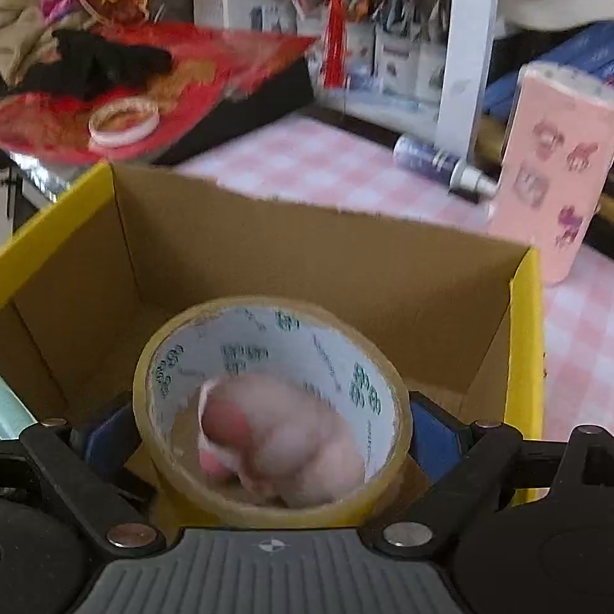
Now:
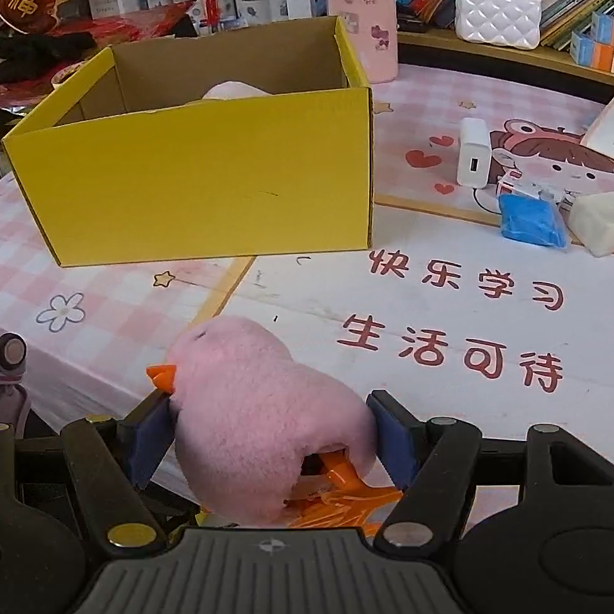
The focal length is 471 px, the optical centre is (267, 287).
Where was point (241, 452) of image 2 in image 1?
out of view
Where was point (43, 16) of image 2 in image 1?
[130, 5]
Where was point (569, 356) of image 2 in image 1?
out of view
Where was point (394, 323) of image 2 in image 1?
out of view
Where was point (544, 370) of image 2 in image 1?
out of view
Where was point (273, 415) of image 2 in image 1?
out of view
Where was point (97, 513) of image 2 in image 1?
on the gripper
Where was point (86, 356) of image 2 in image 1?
out of view
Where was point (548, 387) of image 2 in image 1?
out of view
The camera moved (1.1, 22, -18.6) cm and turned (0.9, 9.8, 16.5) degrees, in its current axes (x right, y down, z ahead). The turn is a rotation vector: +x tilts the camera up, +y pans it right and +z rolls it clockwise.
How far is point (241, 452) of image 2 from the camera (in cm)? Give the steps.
Match in image 1: out of view, so can't triangulate
Depth by eye ≈ 11.1 cm
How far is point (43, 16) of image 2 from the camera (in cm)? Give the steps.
Match in image 1: (130, 5)
Lens distortion: too large to triangulate
Depth by eye ≈ 81.5 cm
